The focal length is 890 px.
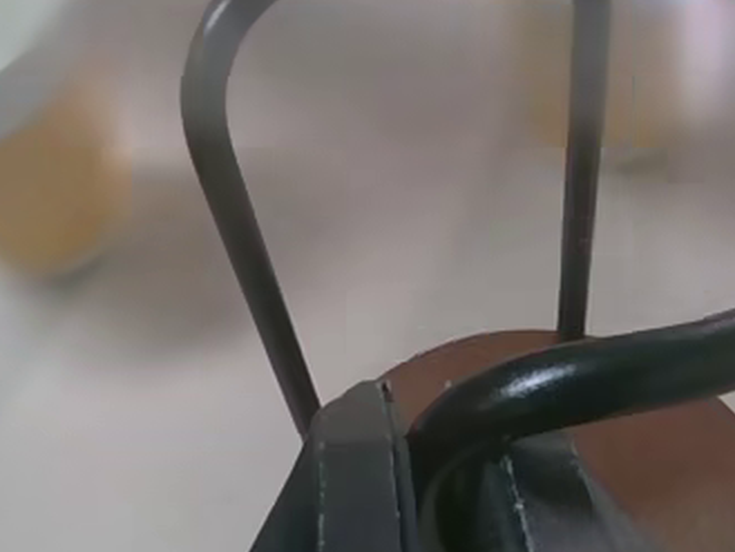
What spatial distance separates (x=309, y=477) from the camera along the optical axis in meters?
0.072

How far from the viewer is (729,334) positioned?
0.072 meters

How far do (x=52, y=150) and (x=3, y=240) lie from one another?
3.7 centimetres

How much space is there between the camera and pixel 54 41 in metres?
0.222

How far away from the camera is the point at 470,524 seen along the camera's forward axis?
75 millimetres

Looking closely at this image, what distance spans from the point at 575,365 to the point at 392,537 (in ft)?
0.069

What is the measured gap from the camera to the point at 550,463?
73 millimetres

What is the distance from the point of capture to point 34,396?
9.98 inches

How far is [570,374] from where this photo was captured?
0.239ft

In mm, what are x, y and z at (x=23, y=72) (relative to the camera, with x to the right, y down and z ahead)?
(-84, -50, 216)

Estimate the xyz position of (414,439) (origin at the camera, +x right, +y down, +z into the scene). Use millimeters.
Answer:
(4, 15, 78)

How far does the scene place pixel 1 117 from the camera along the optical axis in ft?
0.718

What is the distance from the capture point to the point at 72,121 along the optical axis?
0.238 m

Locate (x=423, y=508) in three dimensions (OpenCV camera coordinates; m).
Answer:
(0.005, 0.021, 0.078)
